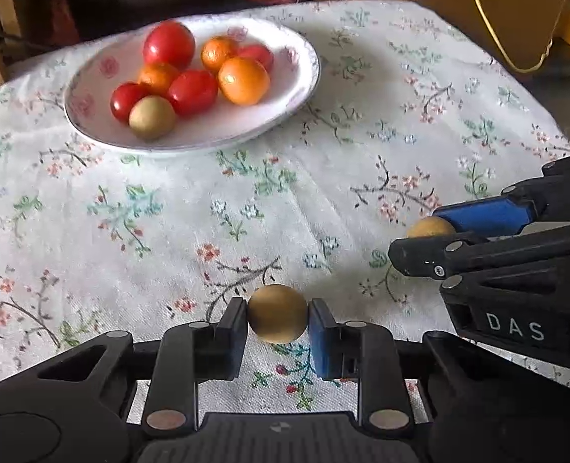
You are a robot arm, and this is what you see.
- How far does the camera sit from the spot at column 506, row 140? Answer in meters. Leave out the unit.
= 0.254
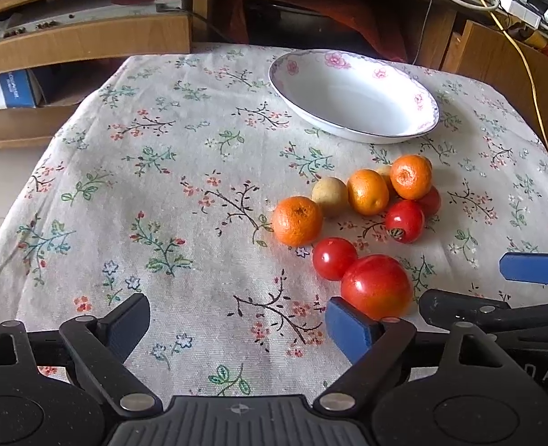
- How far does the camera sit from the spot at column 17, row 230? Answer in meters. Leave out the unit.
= 0.192
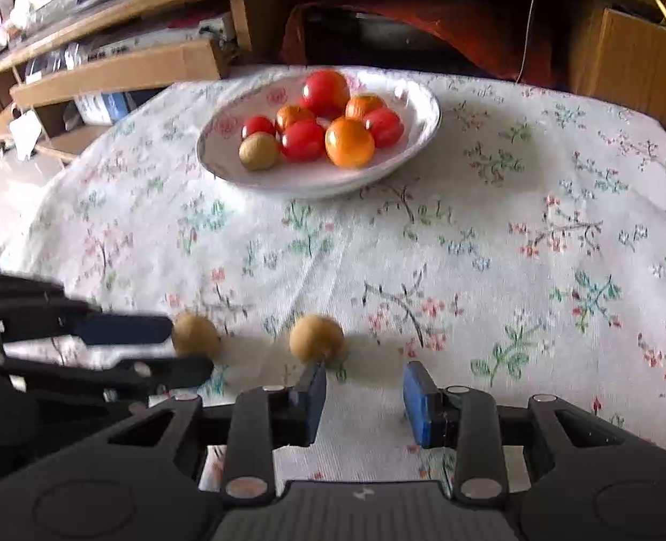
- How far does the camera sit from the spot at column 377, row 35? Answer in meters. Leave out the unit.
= 0.450
